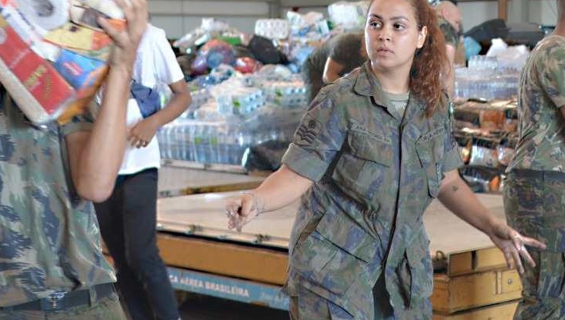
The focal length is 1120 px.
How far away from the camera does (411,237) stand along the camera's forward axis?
123 inches

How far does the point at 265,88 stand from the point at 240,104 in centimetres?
41

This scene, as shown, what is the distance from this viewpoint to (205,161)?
8373 millimetres

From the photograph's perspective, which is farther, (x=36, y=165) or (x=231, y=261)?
(x=231, y=261)

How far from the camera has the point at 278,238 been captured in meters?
5.22

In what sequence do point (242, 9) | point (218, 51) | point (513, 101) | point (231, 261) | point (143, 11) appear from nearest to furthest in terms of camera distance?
point (143, 11)
point (231, 261)
point (513, 101)
point (218, 51)
point (242, 9)

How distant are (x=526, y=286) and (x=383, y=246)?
138 cm

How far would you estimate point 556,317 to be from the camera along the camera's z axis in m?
4.24

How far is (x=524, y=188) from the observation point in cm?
423

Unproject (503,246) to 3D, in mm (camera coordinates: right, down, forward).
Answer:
(642, 251, 3253)

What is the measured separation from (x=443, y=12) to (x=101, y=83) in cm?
440

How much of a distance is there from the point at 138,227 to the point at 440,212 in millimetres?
2089

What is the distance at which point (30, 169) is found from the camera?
2.13 meters

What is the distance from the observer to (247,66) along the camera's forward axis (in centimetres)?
1060

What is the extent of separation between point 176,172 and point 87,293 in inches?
227

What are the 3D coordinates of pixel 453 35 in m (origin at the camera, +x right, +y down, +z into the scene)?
(0.84, -0.61, 5.45)

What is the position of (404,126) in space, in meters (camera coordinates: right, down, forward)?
(0.34, -0.09, 3.10)

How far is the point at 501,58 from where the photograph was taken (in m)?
8.83

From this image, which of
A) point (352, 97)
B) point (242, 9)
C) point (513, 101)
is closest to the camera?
point (352, 97)

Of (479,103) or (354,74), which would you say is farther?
(479,103)

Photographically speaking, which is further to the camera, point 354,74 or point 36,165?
point 354,74

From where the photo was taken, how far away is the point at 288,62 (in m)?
11.4

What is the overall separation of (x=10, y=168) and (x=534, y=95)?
8.44ft
